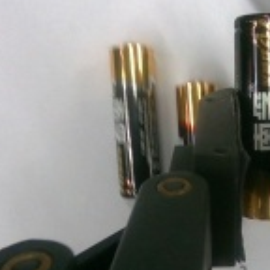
Q: hey which is further back, the point at (x=135, y=124) or the battery seen at (x=263, y=107)
A: The point at (x=135, y=124)
Q: In this picture, how far from the camera is the point at (x=28, y=130)?
A: 15.3 cm
Q: Give me the direct distance from the battery seen at (x=263, y=107) to the point at (x=23, y=68).
A: 8.8 cm
